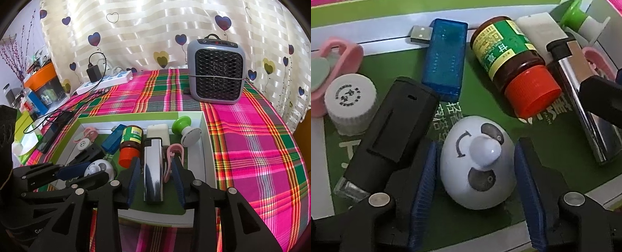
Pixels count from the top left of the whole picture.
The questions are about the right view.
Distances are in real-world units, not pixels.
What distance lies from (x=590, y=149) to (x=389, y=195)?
12.2 cm

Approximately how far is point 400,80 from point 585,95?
0.092m

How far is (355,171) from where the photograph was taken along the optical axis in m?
0.107

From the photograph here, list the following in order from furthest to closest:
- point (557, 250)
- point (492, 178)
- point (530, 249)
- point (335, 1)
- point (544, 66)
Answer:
point (335, 1) → point (544, 66) → point (492, 178) → point (530, 249) → point (557, 250)

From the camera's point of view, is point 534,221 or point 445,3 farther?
point 445,3

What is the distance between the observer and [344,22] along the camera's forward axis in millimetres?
145

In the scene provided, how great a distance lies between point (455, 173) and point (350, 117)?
0.054m

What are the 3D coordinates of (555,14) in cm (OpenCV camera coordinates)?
(6.9, -8.4, 19.4)

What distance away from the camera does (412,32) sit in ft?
0.533

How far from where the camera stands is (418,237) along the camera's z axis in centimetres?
8.1

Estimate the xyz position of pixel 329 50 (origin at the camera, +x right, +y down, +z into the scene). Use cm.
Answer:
(-7.5, -3.8, 13.5)

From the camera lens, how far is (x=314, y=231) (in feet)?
0.231

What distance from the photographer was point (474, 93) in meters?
0.161

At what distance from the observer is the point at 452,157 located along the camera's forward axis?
0.119 meters

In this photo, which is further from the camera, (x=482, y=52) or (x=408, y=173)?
(x=482, y=52)

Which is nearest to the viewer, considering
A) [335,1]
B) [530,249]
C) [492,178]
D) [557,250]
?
[557,250]

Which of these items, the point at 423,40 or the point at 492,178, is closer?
the point at 492,178

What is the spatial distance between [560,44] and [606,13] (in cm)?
7.7

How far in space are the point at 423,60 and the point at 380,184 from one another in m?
0.087

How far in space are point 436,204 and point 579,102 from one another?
0.093m

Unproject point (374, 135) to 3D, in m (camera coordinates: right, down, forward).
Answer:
(-0.039, 0.005, 0.115)

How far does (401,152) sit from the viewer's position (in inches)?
4.50

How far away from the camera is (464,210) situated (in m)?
0.129
